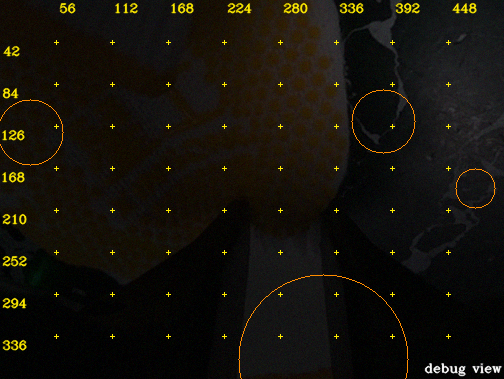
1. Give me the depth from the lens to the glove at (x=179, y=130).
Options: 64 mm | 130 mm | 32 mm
130 mm
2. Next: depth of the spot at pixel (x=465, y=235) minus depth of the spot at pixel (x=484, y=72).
31 mm.
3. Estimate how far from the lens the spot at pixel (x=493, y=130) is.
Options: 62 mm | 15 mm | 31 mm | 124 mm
124 mm
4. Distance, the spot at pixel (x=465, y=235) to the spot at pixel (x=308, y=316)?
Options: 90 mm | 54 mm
54 mm
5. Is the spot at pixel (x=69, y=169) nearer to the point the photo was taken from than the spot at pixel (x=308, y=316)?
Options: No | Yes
Yes
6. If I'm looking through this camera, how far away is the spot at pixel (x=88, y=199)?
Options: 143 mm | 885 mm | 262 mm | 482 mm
143 mm
